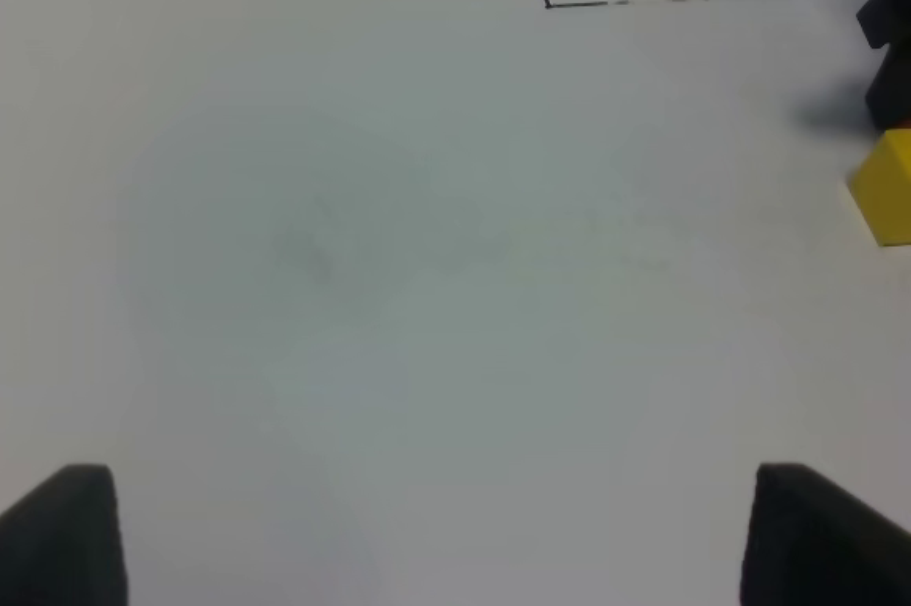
Operator: Is the yellow block near (888, 190) to the gripper's left or to its right?
Robot: Right.
Operator: How much more must the gripper move forward for its fingers to be level with the yellow block near (888, 190)?
Robot: It's 307 mm.
